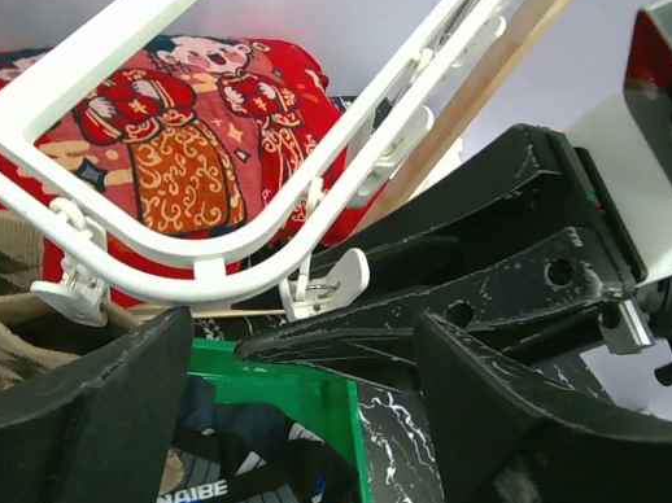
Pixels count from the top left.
Q: is the surface at (511, 186) further away than 36 cm from cam
A: No
Q: distance from camera to the surface at (174, 169) in cm?
A: Roughly 50.4 cm
Q: For my depth test, please say which of the surface at (112, 388) and the surface at (188, 198) is the farther object.
A: The surface at (188, 198)
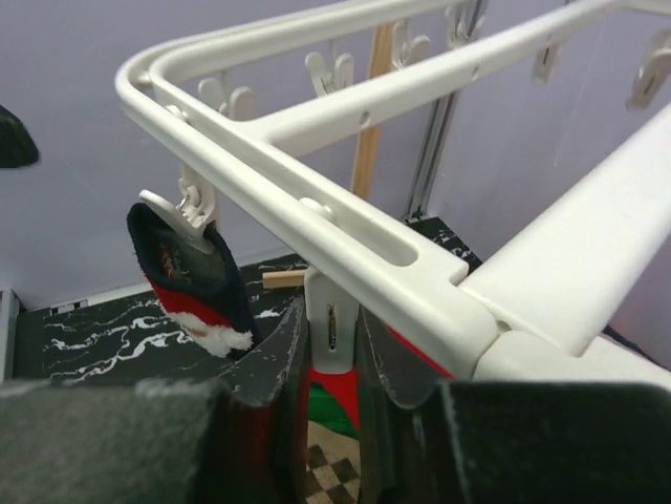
Q: is the surface at (533, 160) further away than 30 cm from cam
A: Yes
Q: distance from camera to the surface at (627, 300) in cm?
A: Roughly 51.9 cm
Q: For my depth test, please say which of the surface at (332, 437) and the surface at (122, 286) is the farther object.
A: The surface at (122, 286)
